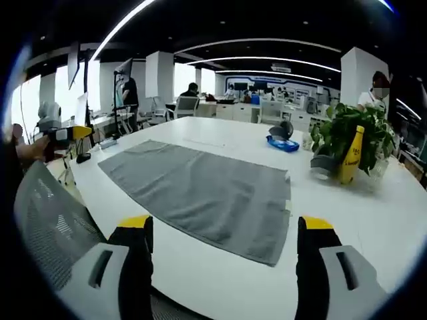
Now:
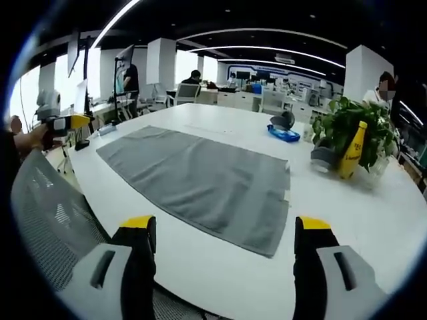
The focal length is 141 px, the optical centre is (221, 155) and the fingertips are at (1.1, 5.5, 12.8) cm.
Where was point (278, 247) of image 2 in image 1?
[280, 256]
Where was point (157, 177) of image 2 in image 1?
[160, 191]
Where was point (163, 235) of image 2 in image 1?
[165, 246]
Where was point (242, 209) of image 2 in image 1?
[244, 220]
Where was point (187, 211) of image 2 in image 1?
[190, 224]
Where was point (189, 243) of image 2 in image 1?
[192, 254]
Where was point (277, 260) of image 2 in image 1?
[280, 268]
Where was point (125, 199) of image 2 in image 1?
[128, 212]
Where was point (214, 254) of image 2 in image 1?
[217, 264]
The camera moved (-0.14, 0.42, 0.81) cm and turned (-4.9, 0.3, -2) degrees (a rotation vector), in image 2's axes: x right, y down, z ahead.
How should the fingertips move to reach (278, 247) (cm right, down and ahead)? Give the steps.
In image 1: (280, 256)
Lens distortion: too large to triangulate
Depth by eye ≈ 19.0 cm
Right of the camera ≈ 9.7 cm
Down from the camera ≈ 15.9 cm
Offset = (right, down, depth) - fingertips = (9.7, 15.9, 19.0) - (1.1, 5.5, 12.8) = (8.6, 10.4, 6.2) cm
Between the fingers? no
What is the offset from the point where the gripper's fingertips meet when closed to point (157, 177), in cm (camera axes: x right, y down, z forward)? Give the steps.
In image 1: (160, 191)
Lens distortion: small
Without the rotation = (160, 191) rotated by (4.9, -0.3, 2) degrees = (159, 176)
Disparity in x = 159 - 157 = 2 px, too small to triangulate
Depth by eye ≈ 33.3 cm
Right of the camera ≈ -16.4 cm
Down from the camera ≈ 5.6 cm
Offset = (right, down, depth) - fingertips = (-16.4, 5.6, 33.3) - (1.1, 5.5, 12.8) = (-17.5, 0.1, 20.5) cm
Between the fingers? no
